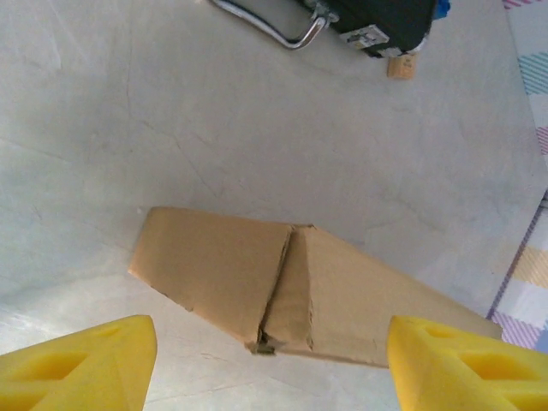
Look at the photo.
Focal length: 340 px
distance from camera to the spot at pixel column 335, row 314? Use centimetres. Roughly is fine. 13
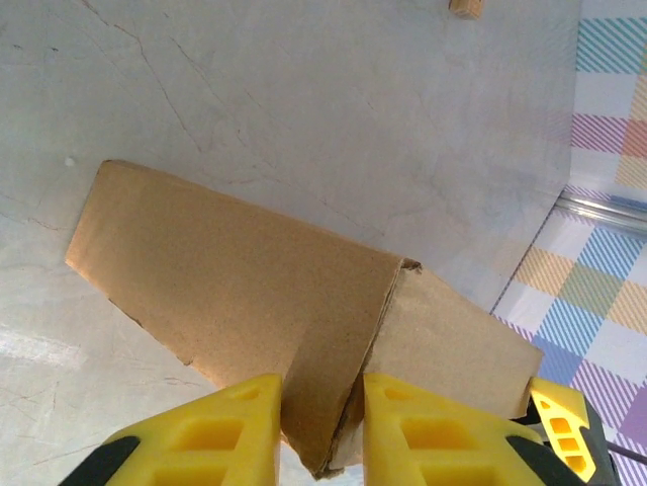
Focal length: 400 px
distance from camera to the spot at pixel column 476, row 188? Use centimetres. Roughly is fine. 50
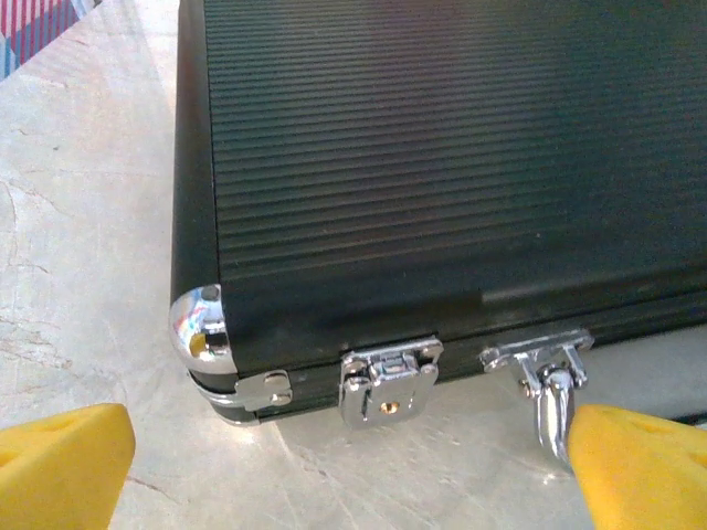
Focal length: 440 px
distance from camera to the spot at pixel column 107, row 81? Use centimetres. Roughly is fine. 28
